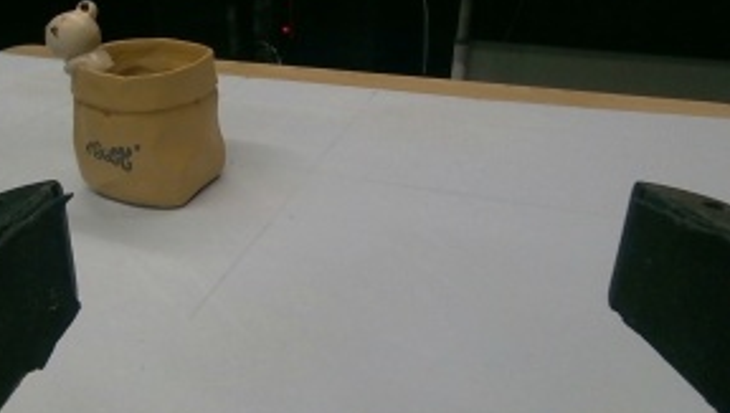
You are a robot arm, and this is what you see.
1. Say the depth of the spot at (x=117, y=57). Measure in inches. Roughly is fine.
Approximately 12 inches
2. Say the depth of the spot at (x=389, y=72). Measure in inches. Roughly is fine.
Approximately 70 inches
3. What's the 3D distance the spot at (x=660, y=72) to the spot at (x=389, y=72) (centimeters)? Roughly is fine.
Approximately 75 centimeters
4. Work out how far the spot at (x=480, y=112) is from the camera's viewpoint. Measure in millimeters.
Approximately 421 millimeters
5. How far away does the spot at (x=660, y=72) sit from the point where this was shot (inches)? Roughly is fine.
Approximately 62 inches
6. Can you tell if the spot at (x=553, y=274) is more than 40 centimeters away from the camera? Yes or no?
No
